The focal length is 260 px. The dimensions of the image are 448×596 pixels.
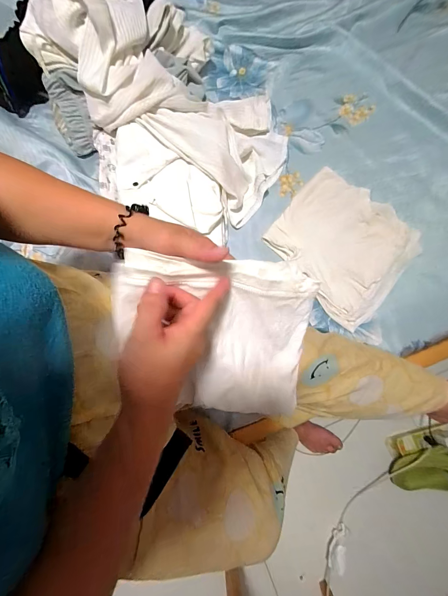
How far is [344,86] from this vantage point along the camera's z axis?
65.9cm

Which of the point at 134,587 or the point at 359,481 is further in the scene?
the point at 134,587

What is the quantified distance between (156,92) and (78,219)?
408mm

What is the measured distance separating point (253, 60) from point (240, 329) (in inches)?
27.31

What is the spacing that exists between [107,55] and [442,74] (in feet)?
2.625

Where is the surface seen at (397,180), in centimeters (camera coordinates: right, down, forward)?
(39.7, -27.0, 60.6)

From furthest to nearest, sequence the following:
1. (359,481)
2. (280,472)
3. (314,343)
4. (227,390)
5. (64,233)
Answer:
(359,481) > (280,472) > (314,343) > (227,390) > (64,233)

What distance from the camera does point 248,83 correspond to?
648 millimetres

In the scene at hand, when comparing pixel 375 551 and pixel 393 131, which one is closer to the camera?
pixel 393 131

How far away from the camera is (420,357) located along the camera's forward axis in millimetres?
530

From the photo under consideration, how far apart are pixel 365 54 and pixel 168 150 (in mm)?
583

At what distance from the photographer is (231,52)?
648 mm

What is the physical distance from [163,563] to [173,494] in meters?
0.081

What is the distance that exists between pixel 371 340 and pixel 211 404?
1.196 feet

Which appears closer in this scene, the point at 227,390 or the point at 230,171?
the point at 227,390

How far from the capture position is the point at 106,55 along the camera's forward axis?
0.498m

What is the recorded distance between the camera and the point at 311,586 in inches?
27.63

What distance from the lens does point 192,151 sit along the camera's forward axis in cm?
54.2

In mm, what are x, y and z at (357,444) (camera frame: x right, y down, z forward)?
(431, 472, 852)

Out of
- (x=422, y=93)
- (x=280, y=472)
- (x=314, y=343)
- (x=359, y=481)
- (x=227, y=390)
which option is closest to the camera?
(x=227, y=390)

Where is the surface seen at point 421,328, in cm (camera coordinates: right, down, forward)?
(39.8, 6.2, 53.2)

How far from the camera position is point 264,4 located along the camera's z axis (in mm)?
673

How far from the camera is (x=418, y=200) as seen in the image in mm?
600
